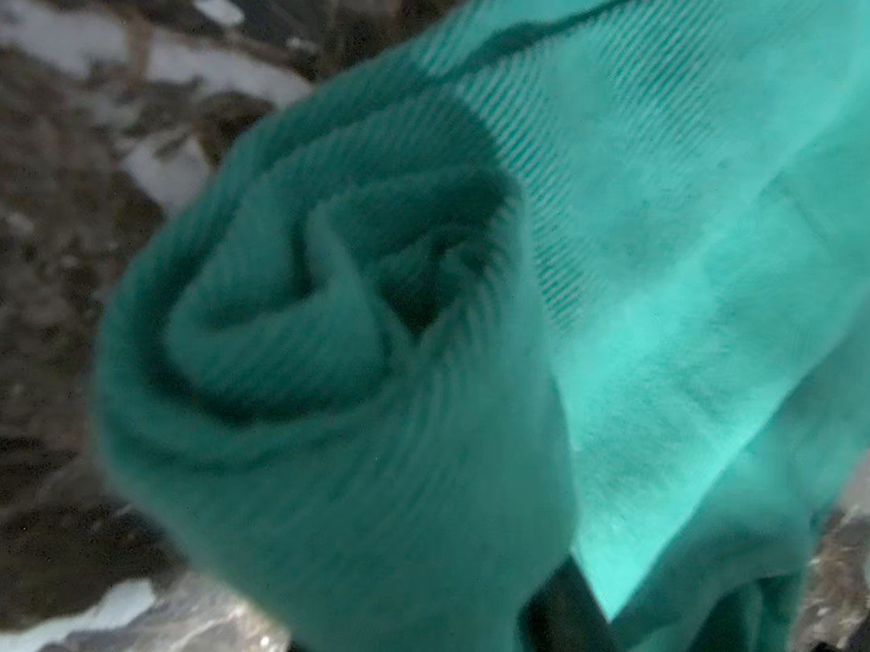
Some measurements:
(1) Find the left/right offset of the teal cloth at (x=563, y=289) relative to the tips of the gripper.
Solution: Right: 0.017 m.
(2) How far is it, along the gripper's heading, from the fingertips to the teal cloth at (x=563, y=289)?
Solution: About 0.023 m.
(3) Would the jaws have to travel up or down in the wrist-cam image to be aimed directly at the teal cloth at (x=563, y=289)?
Solution: Up.
